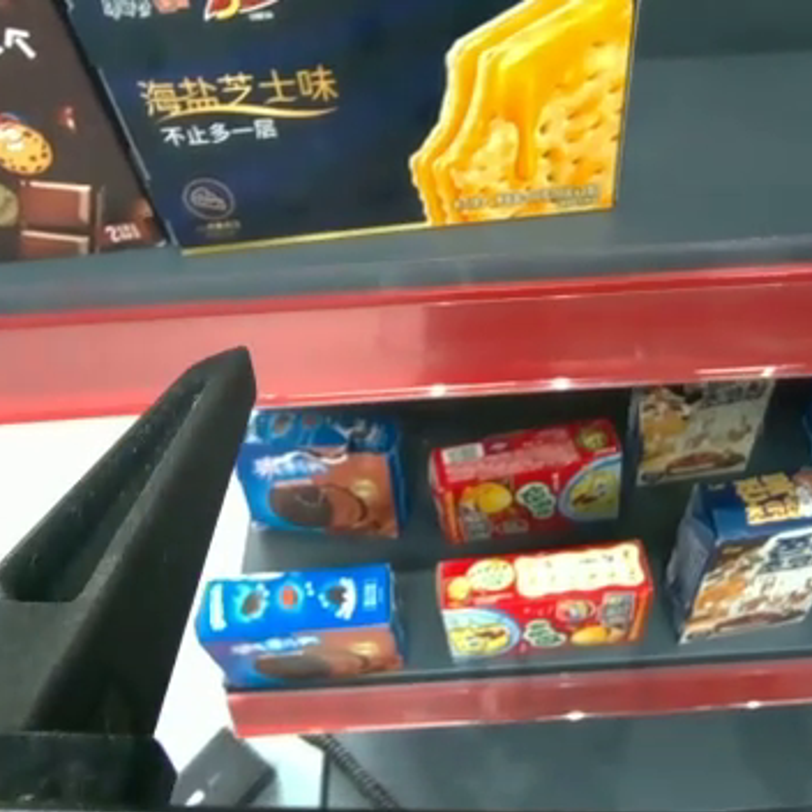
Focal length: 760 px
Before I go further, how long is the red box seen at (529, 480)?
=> 5.8 in
